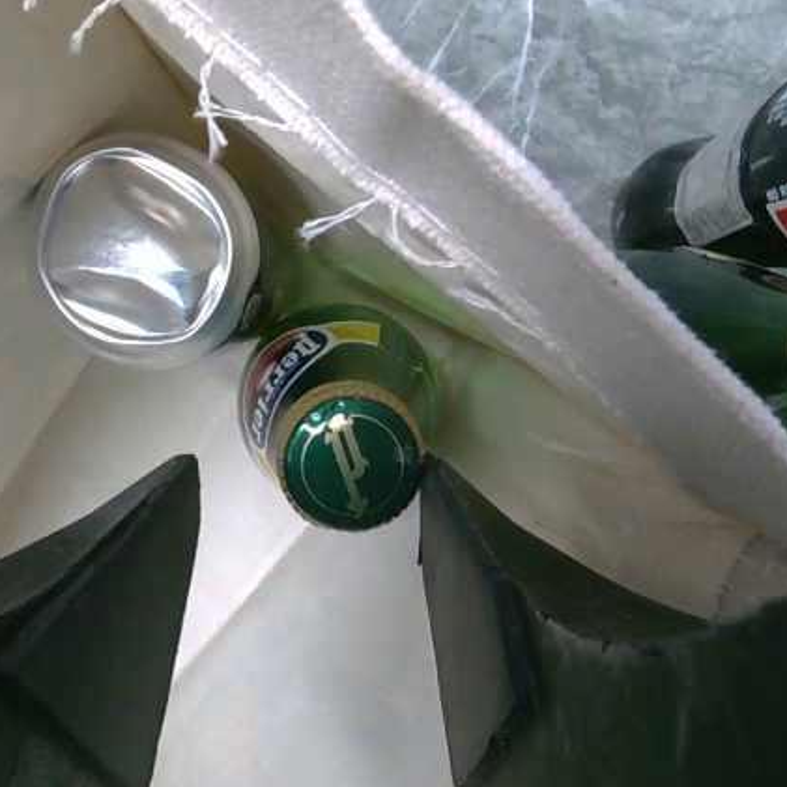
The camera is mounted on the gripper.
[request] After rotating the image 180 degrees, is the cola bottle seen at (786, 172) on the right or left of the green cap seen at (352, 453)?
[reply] left
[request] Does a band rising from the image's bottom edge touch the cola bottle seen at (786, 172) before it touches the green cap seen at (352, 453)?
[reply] no
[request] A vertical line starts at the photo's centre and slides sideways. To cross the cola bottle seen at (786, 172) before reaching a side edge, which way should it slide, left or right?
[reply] right
